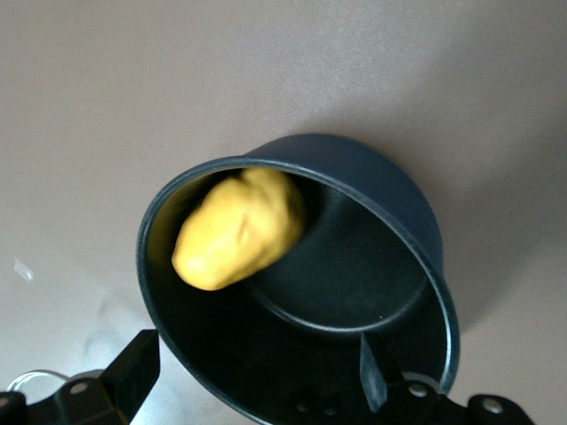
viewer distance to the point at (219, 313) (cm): 24.4
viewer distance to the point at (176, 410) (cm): 40.3
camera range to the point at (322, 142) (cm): 19.0
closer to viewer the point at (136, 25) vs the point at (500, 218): point at (500, 218)
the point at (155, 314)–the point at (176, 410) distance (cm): 26.9
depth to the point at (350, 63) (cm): 18.7
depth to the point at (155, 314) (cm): 20.3
